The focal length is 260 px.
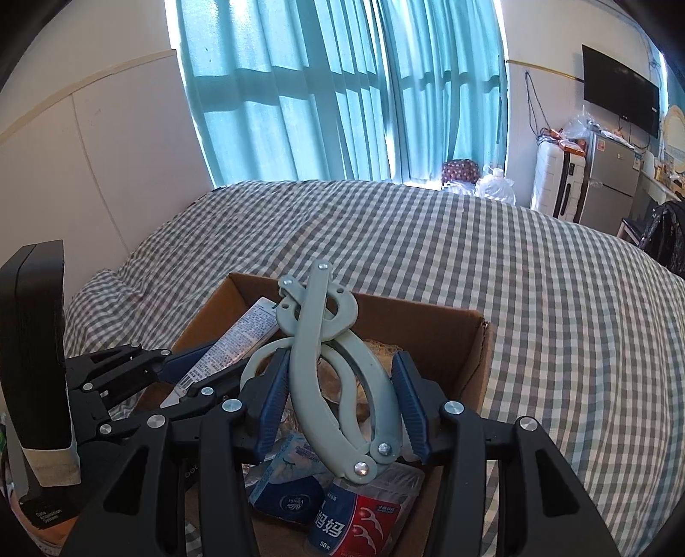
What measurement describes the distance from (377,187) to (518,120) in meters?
1.69

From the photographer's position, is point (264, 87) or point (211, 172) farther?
point (264, 87)

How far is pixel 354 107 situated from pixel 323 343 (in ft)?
5.26

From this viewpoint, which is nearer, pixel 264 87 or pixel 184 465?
pixel 184 465

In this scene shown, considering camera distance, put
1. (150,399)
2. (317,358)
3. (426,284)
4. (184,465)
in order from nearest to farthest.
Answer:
(184,465)
(317,358)
(150,399)
(426,284)

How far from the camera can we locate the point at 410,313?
0.557 feet

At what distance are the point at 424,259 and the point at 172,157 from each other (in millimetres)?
696

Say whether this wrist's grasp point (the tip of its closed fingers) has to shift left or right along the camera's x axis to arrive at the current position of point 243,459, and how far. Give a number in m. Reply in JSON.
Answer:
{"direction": "left", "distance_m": 0.030}

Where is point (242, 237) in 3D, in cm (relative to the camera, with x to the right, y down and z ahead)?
(-18.7, -9.6, 46.5)

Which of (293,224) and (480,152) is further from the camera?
(480,152)

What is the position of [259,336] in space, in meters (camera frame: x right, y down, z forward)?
(-0.055, 0.032, 0.169)

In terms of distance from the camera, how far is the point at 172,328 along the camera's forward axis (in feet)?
1.07

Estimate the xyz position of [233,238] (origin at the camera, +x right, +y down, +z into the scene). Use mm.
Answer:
(-207, -96, 469)

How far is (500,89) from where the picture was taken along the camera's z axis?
1.22 metres

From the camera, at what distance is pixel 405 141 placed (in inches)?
72.32

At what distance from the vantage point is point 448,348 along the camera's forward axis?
0.578ft

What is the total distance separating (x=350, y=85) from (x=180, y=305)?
1.51m

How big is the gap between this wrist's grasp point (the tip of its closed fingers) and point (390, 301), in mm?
58

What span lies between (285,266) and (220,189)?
490 mm

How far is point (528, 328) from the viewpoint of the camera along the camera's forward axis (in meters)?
0.23

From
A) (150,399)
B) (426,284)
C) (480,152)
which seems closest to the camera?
(150,399)

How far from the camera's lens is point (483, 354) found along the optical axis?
0.13 metres

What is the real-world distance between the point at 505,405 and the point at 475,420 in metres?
0.18

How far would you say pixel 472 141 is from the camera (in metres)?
1.65

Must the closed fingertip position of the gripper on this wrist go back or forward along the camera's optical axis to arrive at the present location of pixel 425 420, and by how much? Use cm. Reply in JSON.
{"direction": "back", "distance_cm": 5.9}

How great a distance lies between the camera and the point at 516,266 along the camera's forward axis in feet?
0.93

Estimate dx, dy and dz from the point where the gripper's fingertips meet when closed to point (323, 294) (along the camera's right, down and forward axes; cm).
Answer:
(-1.1, -3.3, 0.9)
